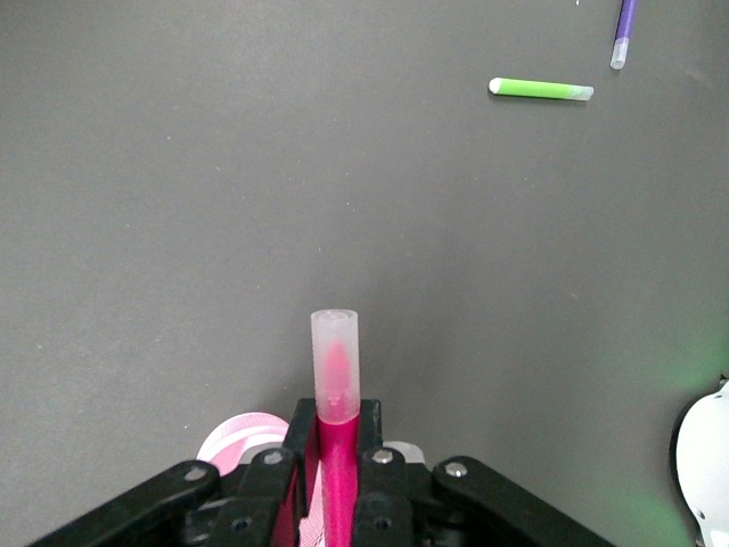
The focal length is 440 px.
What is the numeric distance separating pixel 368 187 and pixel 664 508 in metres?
0.438

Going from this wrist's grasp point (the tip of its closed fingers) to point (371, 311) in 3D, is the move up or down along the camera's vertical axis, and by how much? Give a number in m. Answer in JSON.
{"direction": "up", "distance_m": 0.033}

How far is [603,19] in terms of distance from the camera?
535mm

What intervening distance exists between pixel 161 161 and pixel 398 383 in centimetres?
26.8

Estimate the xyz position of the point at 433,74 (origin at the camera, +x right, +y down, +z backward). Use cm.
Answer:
(6.6, -20.7, -44.7)

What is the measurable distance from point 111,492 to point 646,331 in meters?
0.519

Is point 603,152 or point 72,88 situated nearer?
point 72,88

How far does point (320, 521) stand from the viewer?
0.858ft

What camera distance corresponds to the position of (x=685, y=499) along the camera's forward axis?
442mm

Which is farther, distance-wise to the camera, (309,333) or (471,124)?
(471,124)

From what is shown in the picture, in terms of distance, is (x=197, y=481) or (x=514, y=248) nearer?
(x=197, y=481)

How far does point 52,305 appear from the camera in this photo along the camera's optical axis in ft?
1.027

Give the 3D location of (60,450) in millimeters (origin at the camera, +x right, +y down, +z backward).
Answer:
(-211, 118, -300)

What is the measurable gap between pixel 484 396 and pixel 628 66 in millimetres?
442

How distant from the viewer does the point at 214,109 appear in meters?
0.372

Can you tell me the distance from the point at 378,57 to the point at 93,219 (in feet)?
0.967

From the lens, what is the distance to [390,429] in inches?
14.67

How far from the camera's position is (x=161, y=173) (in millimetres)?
350

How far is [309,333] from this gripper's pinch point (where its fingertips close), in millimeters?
205

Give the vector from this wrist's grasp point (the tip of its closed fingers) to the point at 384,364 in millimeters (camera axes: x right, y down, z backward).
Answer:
(24, 11, -216)

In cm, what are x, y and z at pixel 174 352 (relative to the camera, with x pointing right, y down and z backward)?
(-14.6, 5.6, -33.2)

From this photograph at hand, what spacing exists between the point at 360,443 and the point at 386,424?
25.5 cm

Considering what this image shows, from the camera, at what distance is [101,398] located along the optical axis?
313 mm

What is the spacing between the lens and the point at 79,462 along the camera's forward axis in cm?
30.2

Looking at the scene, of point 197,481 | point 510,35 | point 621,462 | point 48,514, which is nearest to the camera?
point 197,481

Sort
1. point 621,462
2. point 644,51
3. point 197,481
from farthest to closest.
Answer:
point 644,51, point 621,462, point 197,481

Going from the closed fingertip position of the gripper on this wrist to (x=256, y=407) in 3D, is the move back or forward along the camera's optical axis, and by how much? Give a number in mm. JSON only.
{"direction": "forward", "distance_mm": 179}
